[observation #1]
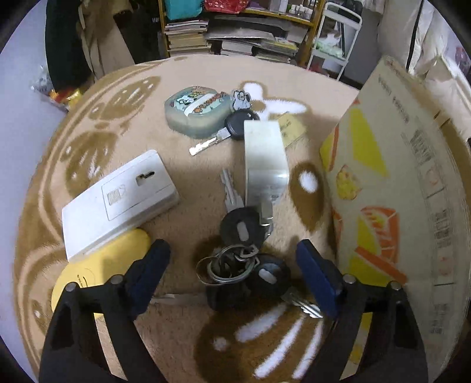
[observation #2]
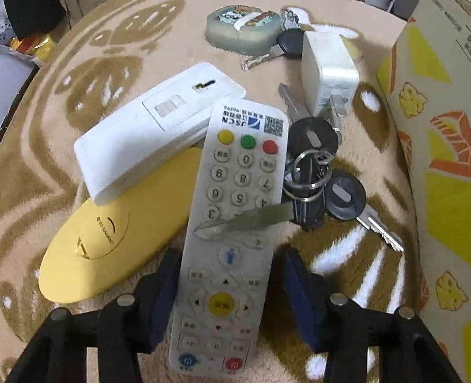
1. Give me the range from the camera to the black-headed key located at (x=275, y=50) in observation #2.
The distance between the lens and the black-headed key located at (x=275, y=50) in observation #2 is 16.6 cm.
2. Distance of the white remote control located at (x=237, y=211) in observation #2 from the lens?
Seen from the camera, the white remote control located at (x=237, y=211) in observation #2 lies at a depth of 11.1 cm.
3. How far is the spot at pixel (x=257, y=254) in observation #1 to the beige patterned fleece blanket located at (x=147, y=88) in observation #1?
The 3D distance between the spot at pixel (x=257, y=254) in observation #1 and the beige patterned fleece blanket located at (x=147, y=88) in observation #1 comes to 24.3 cm.
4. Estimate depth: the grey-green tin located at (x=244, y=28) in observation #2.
The estimated depth of the grey-green tin located at (x=244, y=28) in observation #2 from the camera is 15.1 cm.
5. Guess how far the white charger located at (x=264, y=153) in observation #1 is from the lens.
In camera coordinates, the white charger located at (x=264, y=153) in observation #1 has a depth of 10.2 cm.
